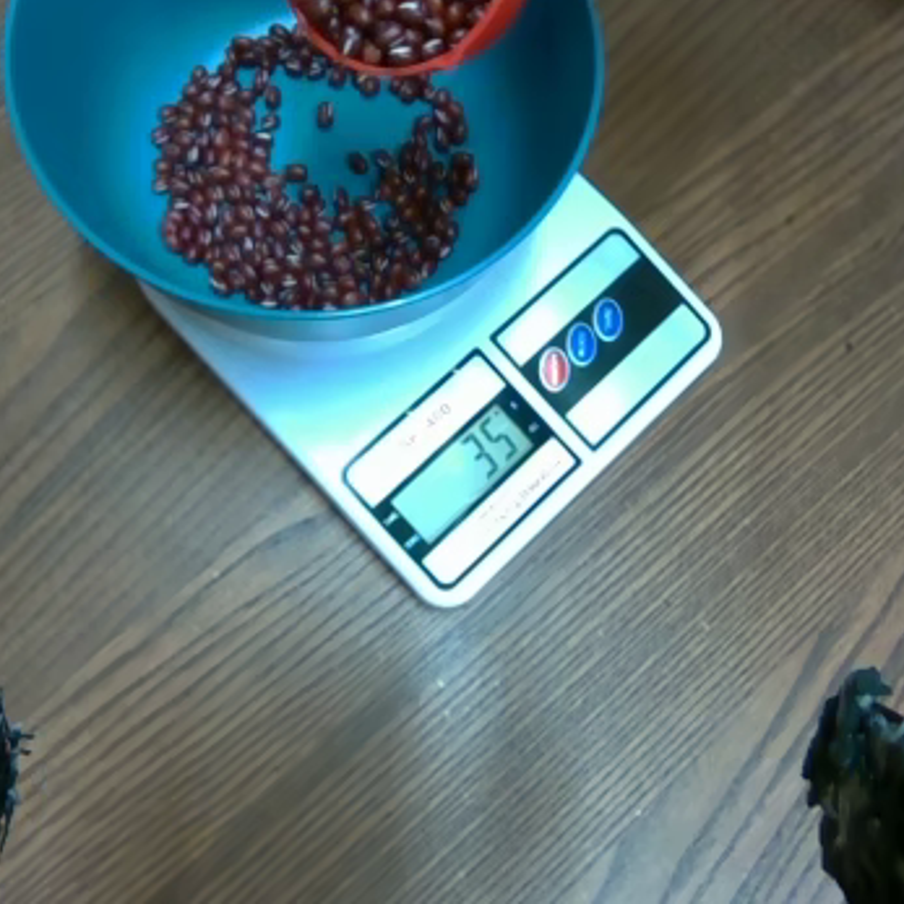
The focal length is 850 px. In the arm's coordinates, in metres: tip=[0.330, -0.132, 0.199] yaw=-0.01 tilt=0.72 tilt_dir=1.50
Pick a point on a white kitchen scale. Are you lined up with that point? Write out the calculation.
White kitchen scale: pixel (454, 420)
Where the gripper would land if lowered vertically: (388, 691)
Error right in the picture ~ 0.021 m
Error up in the picture ~ 0.092 m
Picture right, in the arm's axes = (cos(yaw), sin(yaw)) = (cos(-0.01), sin(-0.01)) = (1.000, -0.010)
Picture up, in the arm's axes = (-sin(yaw), cos(yaw)) = (0.010, 1.000)
Move = error right * picture right + error up * picture up = 0.021 * (1.000, -0.010) + 0.092 * (0.010, 1.000) = (0.022, 0.092) m
Target = tip + move = (0.330, -0.132) + (0.022, 0.092) = (0.352, -0.040) m
Distance to move = sqrt(0.022**2 + 0.092**2) = 0.095 m
Lined up (within 0.02 m)? 0.095 >= 0.02, so no
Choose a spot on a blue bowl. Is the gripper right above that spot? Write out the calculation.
Blue bowl: pixel (113, 27)
Where the gripper would land if lowered vertically: (388, 691)
Error right in the picture ~ -0.094 m
Error up in the picture ~ 0.206 m
Picture right, in the arm's axes = (cos(yaw), sin(yaw)) = (cos(-0.01), sin(-0.01)) = (1.000, -0.010)
Picture up, in the arm's axes = (-sin(yaw), cos(yaw)) = (0.010, 1.000)
Move = error right * picture right + error up * picture up = -0.094 * (1.000, -0.010) + 0.206 * (0.010, 1.000) = (-0.092, 0.207) m
Target = tip + move = (0.330, -0.132) + (-0.092, 0.207) = (0.238, 0.075) m
Distance to move = sqrt((-0.092)**2 + 0.207**2) = 0.227 m
Lined up (within 0.02 m)? 0.227 >= 0.02, so no
